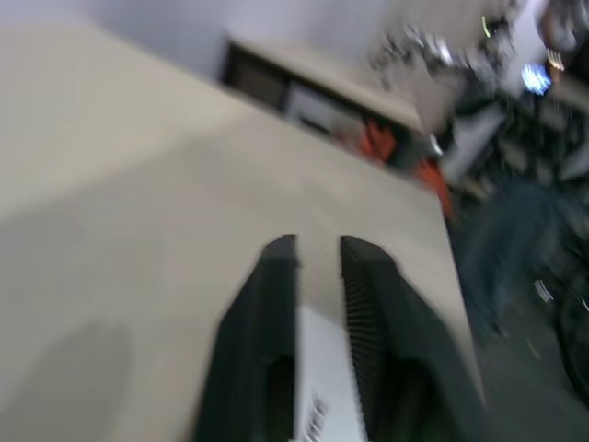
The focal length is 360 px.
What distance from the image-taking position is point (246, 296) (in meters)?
0.072

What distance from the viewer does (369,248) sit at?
86 millimetres

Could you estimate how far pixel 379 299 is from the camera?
6.9 centimetres

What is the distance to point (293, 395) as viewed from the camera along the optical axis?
0.065 m

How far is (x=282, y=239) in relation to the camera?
0.093 metres

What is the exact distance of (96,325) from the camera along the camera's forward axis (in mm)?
170

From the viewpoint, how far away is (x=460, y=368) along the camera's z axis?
0.063 metres
